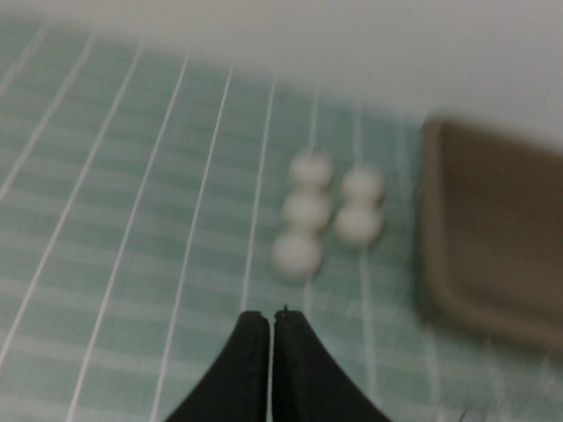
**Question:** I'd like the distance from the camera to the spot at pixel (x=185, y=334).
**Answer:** 34.5 centimetres from the camera.

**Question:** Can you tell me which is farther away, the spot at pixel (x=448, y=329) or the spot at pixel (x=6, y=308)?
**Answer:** The spot at pixel (x=448, y=329), it's more distant.

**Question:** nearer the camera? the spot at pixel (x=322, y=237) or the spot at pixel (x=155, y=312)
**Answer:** Going with the spot at pixel (x=155, y=312).

